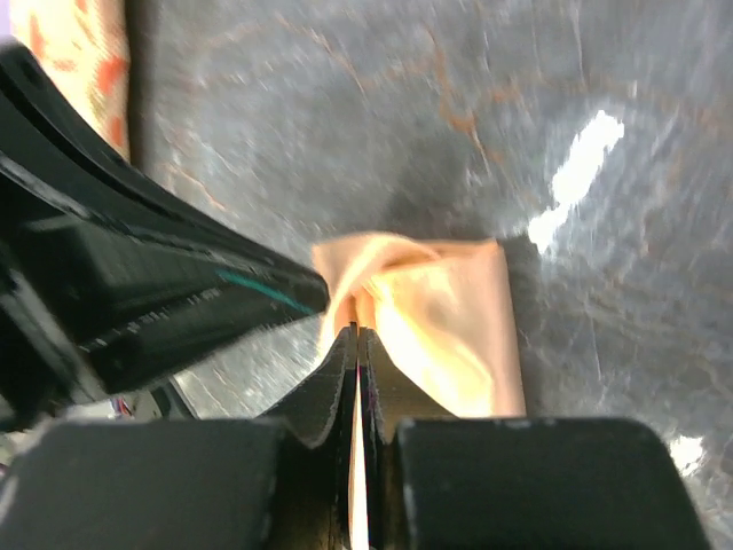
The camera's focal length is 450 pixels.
Question: If you stretched a string from the spot at column 549, row 65 straight to the spot at column 607, row 117, how long would it be?
Answer: 2.4 centimetres.

Question: Out of the spot at column 472, row 159 and the spot at column 67, row 154, which one is the farther away?
Answer: The spot at column 472, row 159.

Question: Which of the spot at column 549, row 65 and the spot at column 205, row 100 is the camera farther from?
Answer: The spot at column 205, row 100.

Question: So how far away from us is the spot at column 607, row 117 in this picture?
Answer: 12.4 centimetres.

